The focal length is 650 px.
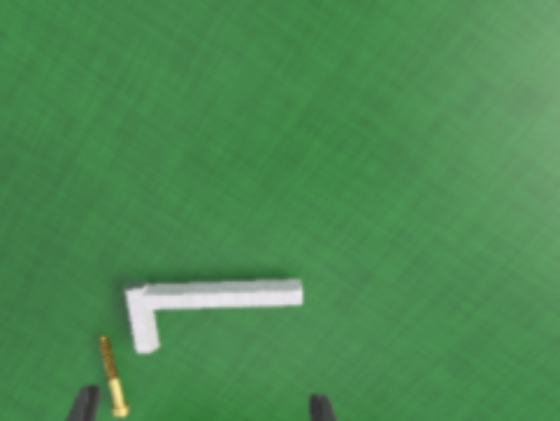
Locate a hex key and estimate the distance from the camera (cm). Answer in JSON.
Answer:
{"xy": [198, 296], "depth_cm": 21.5}

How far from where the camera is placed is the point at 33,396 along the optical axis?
0.242m

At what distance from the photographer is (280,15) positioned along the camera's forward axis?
0.193 metres

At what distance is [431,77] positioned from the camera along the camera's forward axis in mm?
197

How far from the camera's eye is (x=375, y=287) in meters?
0.219

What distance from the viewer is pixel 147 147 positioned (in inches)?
8.17

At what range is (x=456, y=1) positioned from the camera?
0.190 metres

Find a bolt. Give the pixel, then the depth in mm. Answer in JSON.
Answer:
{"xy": [112, 377], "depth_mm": 231}
